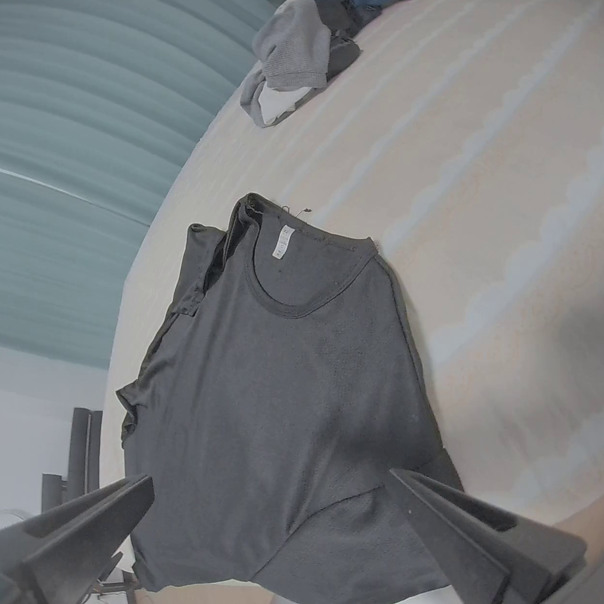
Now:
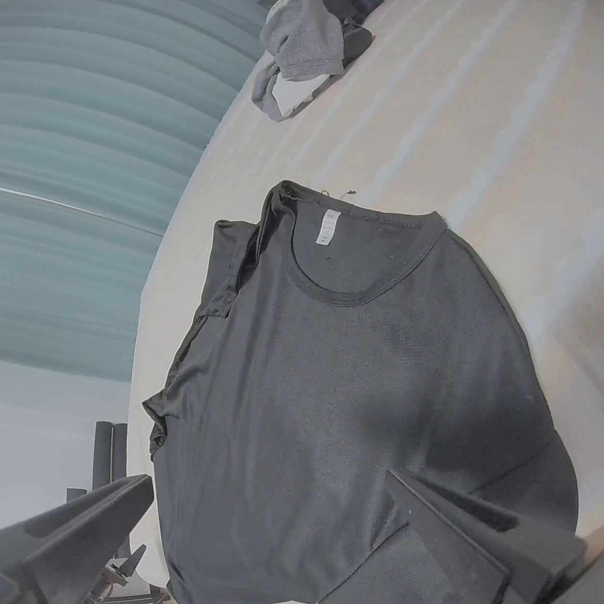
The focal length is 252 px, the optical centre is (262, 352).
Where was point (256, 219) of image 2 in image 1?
[225, 227]
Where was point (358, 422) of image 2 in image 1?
[285, 422]
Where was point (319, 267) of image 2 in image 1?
[272, 279]
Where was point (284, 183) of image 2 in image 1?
[250, 195]
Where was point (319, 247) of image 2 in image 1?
[274, 260]
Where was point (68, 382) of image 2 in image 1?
[48, 366]
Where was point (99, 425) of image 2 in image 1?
[76, 411]
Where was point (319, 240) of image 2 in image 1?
[274, 253]
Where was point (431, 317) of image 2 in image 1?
[351, 334]
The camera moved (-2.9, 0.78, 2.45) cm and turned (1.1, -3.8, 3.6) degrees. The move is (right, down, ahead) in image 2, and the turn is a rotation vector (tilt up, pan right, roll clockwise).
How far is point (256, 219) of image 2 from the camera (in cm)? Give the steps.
In image 1: (225, 227)
Lens distortion: too large to triangulate
Depth by eye ≈ 31.8 cm
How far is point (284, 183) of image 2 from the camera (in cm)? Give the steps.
In image 1: (250, 195)
Lens distortion: too large to triangulate
Depth by eye ≈ 23.8 cm
